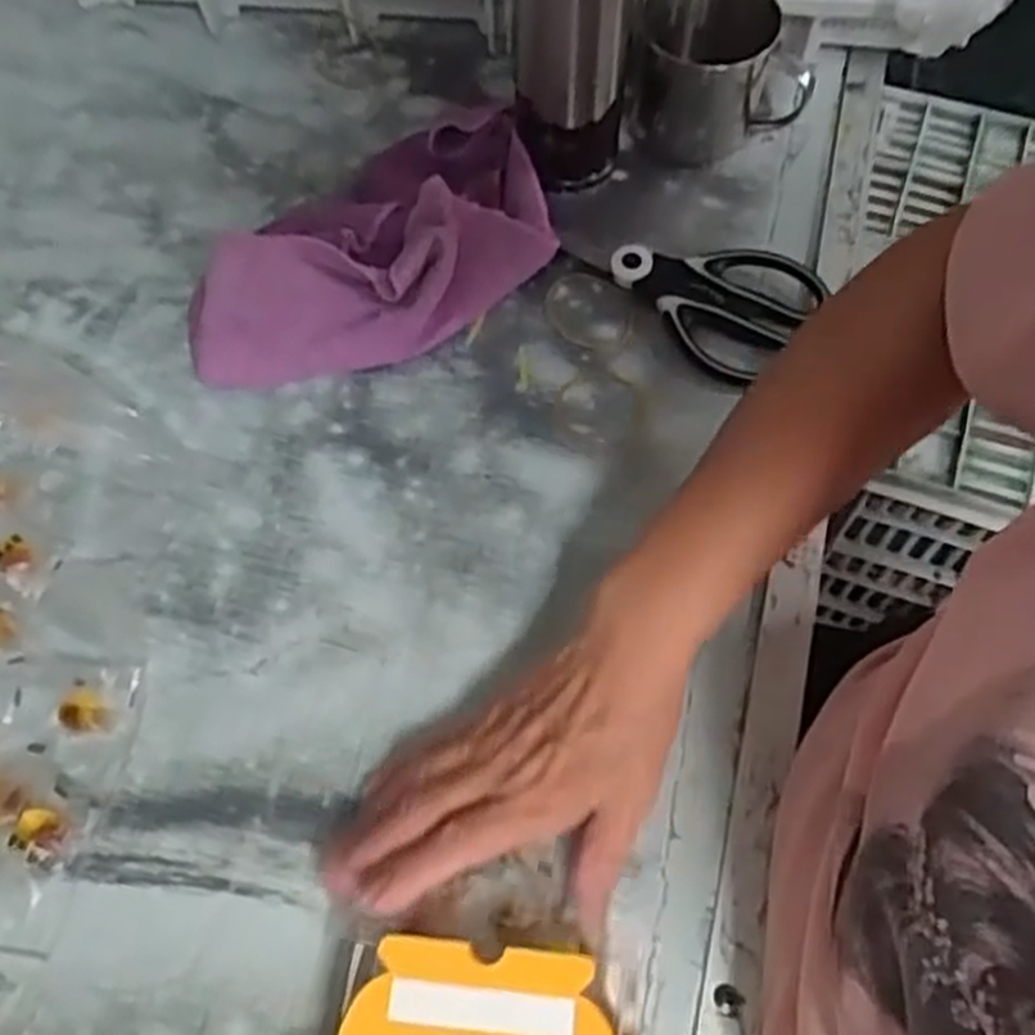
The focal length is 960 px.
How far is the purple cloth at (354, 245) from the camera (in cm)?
56.0
